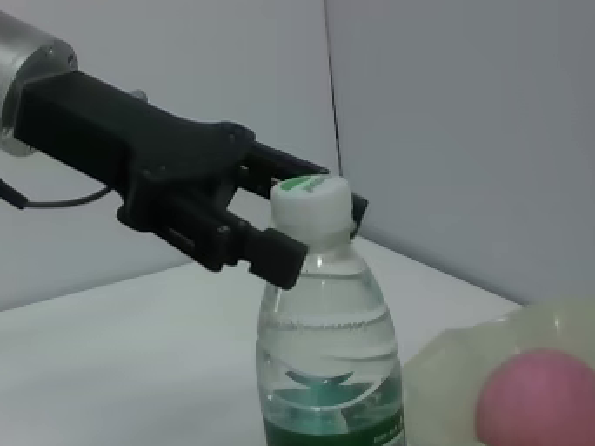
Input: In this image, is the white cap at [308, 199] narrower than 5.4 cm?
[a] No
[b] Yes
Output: [b] Yes
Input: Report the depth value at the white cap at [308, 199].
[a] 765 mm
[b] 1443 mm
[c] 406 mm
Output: [c] 406 mm
